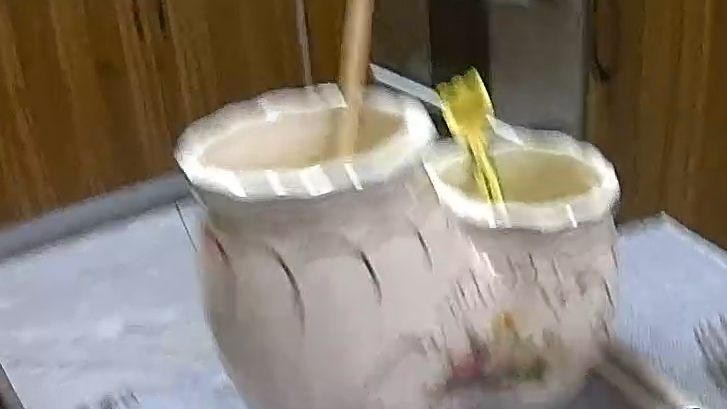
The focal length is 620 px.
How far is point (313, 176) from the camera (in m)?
0.170
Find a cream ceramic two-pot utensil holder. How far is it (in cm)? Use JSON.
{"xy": [535, 320], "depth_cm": 22.9}
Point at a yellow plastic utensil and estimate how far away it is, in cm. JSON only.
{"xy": [468, 112], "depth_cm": 27.2}
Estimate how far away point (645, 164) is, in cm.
68.5
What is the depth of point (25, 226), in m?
1.425
